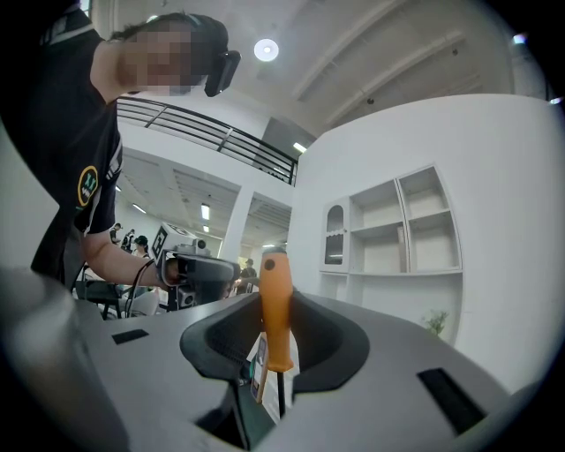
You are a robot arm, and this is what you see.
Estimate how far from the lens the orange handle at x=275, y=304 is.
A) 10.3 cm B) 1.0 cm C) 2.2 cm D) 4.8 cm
A) 10.3 cm
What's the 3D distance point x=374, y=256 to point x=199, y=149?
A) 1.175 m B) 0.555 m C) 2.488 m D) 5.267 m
C) 2.488 m
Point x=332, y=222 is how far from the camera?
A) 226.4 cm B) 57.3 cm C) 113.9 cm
C) 113.9 cm
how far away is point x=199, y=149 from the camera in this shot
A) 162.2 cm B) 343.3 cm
A) 162.2 cm
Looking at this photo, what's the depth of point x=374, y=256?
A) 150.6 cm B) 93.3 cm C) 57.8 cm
B) 93.3 cm
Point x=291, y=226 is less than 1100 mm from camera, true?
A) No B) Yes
A) No
